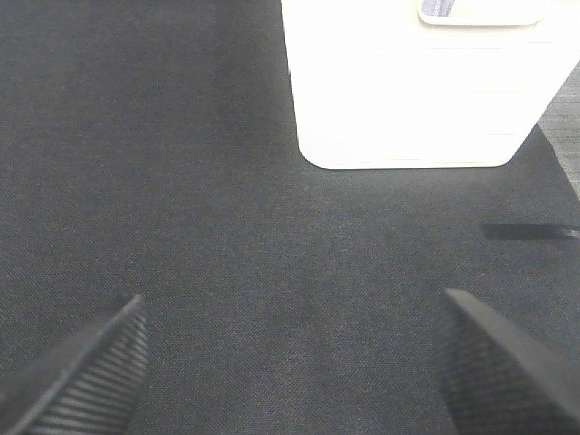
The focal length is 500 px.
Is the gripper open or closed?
The gripper is open, with a wide gap between its two fingers.
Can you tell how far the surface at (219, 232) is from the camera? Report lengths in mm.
Roughly 420 mm from the viewpoint.
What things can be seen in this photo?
A white object with rounded corners, a thin dark strip, a dark woven-looking surface and two blurry ridged gripper fingers are in view.
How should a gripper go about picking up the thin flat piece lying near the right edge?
Come down low and pinch it gently across its narrow width, since it seems to lie nearly flat.
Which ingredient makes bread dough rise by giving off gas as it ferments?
Yeast
